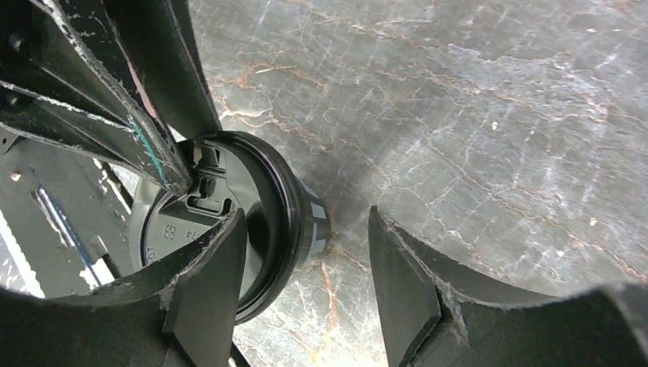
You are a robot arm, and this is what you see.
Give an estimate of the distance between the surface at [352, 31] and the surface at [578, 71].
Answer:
around 141 mm
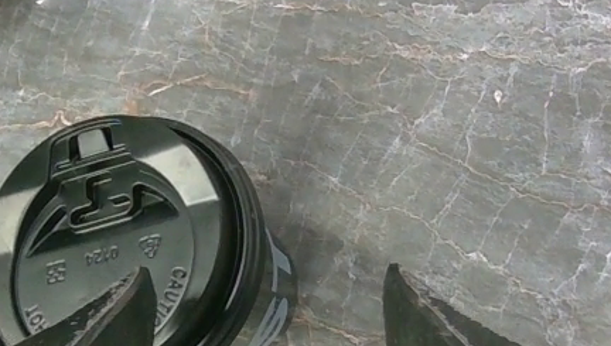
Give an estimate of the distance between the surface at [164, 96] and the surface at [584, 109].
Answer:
around 195 mm
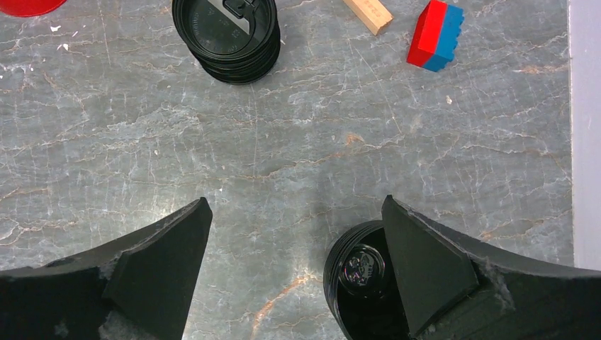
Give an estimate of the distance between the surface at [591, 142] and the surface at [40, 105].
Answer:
around 621 mm
